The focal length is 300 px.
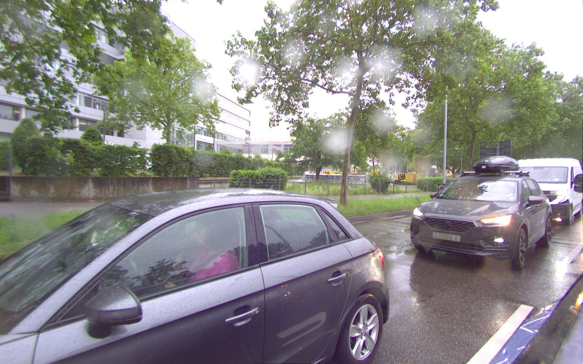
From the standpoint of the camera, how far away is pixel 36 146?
45.3 ft

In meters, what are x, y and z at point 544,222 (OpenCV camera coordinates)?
(5.34, 0.89, 6.27)

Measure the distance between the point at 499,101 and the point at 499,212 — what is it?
67.8ft

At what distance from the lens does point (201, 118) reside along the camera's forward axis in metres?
34.1

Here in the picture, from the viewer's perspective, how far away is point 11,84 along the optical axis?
21.8 ft

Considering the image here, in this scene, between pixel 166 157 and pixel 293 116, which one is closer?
pixel 293 116

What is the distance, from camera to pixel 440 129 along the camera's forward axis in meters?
23.2

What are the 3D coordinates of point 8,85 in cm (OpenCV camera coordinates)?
(-606, -194, 654)

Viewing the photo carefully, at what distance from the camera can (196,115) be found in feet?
93.7

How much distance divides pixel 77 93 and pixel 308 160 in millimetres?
25633

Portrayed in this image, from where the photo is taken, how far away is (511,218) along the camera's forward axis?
5.00m

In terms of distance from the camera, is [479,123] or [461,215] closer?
[461,215]

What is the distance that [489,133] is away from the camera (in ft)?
91.8

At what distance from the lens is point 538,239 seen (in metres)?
5.76

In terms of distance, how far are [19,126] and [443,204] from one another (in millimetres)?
18007

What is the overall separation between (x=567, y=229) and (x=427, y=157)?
40.6 m

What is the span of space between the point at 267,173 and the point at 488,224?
17556mm

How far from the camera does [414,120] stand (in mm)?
24185

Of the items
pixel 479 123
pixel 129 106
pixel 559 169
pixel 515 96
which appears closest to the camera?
pixel 559 169

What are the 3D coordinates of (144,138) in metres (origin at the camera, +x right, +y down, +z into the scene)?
(-24.42, -6.53, 51.53)

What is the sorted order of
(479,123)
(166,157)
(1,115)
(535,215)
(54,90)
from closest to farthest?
(535,215) → (54,90) → (166,157) → (479,123) → (1,115)

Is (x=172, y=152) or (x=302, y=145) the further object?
(x=302, y=145)

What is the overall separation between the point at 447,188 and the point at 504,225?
2007 mm
